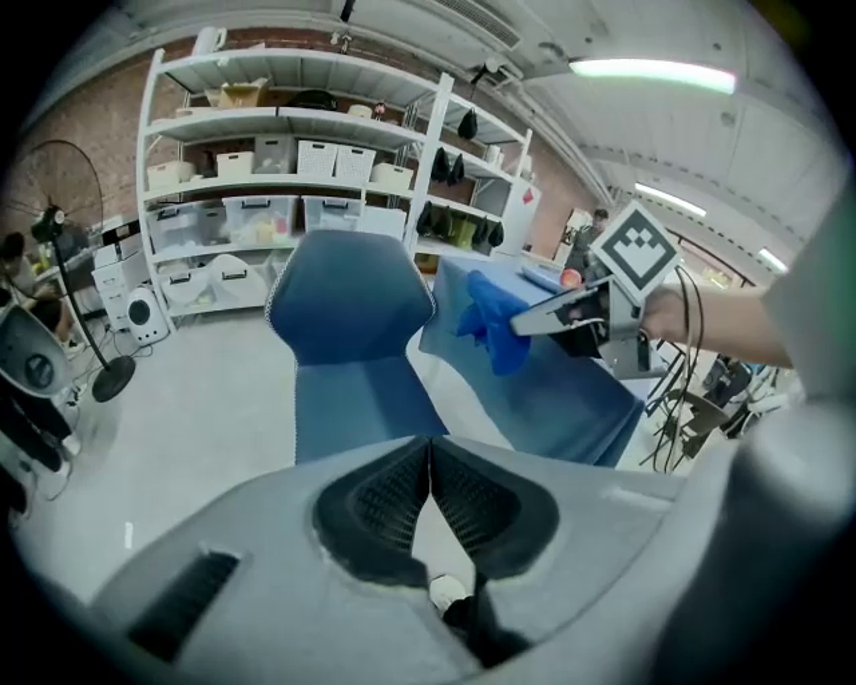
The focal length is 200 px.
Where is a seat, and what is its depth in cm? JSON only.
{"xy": [349, 300], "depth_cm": 55.2}
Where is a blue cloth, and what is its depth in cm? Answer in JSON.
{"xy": [486, 320], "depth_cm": 25.6}
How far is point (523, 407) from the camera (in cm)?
40.0
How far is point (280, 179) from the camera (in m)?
0.915
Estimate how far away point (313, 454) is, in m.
0.430
